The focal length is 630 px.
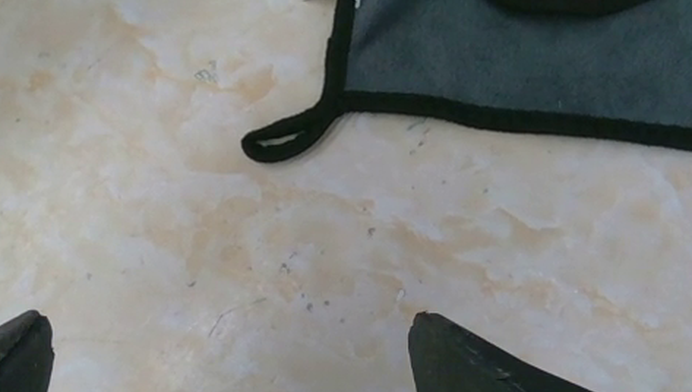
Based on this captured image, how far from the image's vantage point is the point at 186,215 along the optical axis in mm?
288

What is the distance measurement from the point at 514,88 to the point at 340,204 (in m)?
0.090

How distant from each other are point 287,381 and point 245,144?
10.9 centimetres

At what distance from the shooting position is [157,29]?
0.310 m

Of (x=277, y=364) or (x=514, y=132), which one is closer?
(x=277, y=364)

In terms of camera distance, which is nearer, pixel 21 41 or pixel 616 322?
pixel 616 322

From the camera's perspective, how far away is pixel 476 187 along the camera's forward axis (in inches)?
11.37

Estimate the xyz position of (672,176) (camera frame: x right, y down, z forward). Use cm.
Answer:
(13.5, -0.7, 28.9)

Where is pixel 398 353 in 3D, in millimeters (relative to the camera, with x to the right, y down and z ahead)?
(21, 67, 273)

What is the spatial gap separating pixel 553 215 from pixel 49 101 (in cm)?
24.3

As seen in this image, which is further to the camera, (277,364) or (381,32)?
(381,32)

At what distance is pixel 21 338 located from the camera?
0.117m

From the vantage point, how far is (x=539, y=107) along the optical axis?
0.291 m

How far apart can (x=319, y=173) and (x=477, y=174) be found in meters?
0.069

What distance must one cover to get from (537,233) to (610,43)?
8.9 cm

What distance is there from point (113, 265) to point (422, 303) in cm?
14.1

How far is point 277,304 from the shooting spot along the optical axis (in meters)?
0.278

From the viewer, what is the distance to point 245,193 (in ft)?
0.951

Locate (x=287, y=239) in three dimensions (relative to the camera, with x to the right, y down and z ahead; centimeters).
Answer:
(-2.7, 2.0, 28.5)

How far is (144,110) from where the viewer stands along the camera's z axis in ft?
0.986

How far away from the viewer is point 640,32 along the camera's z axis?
298 mm
